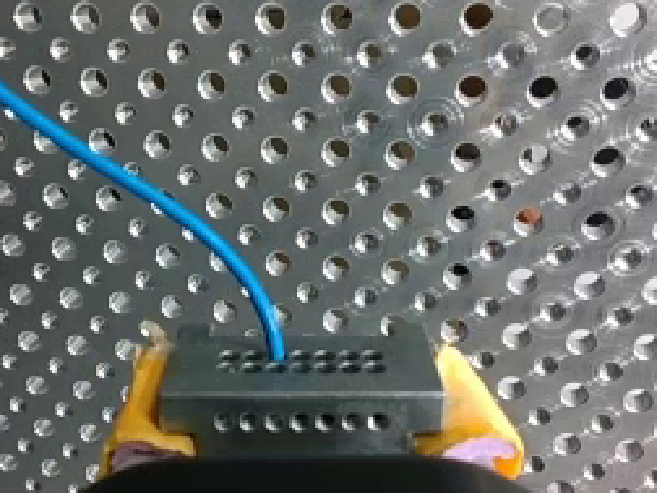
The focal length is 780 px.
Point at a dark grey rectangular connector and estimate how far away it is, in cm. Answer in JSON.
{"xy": [342, 400], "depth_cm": 11.0}
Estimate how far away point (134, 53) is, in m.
0.251
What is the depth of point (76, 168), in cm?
27.4
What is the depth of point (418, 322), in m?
0.267
